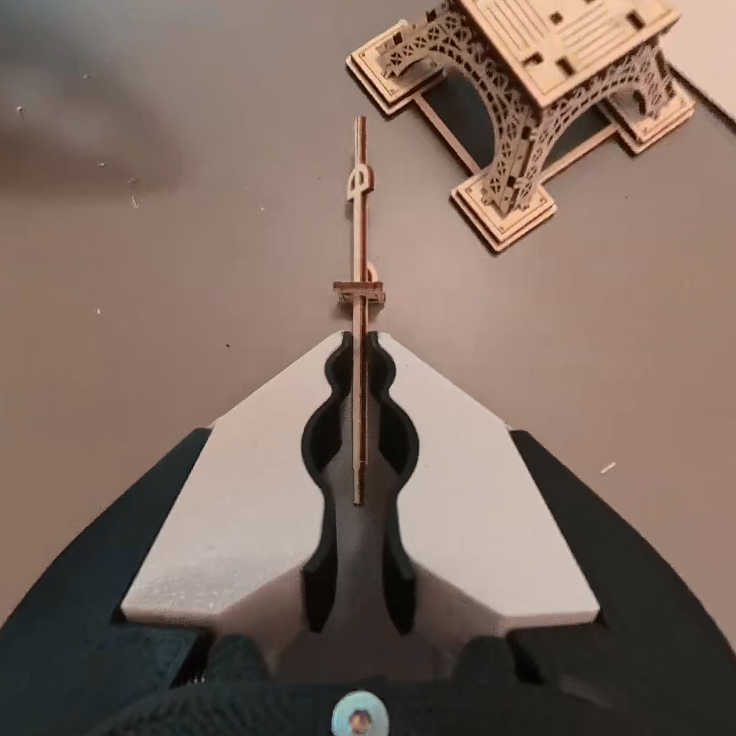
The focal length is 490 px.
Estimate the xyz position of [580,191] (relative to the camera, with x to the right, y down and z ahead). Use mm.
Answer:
(70, -58, 167)

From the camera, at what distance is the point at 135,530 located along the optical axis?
7.3 cm

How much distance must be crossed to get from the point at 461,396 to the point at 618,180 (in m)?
0.113

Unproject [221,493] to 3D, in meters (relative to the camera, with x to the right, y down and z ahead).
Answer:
(-0.024, 0.020, 0.080)

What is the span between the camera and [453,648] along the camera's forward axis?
7.1cm

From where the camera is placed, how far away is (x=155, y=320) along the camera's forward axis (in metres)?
0.157

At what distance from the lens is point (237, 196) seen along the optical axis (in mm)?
164

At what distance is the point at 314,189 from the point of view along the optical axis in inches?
6.51

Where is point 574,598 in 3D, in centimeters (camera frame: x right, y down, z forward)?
(2.7, 3.1, 6.5)

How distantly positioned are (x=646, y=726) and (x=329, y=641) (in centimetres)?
10.7

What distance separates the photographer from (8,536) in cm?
14.5

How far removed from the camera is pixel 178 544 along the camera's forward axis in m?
0.071

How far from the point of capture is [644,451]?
0.504ft

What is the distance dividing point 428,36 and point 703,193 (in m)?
0.103

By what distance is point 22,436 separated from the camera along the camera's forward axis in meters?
0.150
